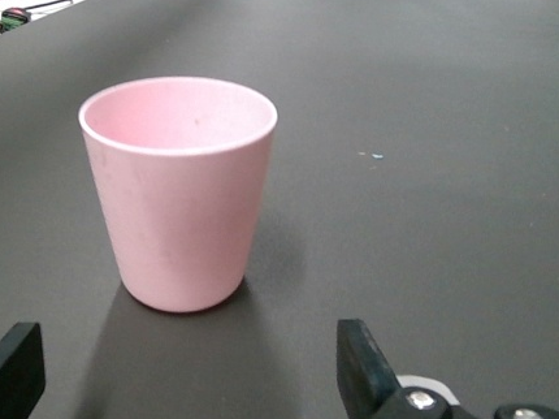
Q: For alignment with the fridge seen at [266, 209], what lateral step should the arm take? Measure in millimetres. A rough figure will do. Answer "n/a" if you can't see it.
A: n/a
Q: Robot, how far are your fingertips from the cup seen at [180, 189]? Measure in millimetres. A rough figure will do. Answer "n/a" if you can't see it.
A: Around 55 millimeters, I'd say.
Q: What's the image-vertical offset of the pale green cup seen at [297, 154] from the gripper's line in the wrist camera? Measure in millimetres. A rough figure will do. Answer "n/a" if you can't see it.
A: n/a
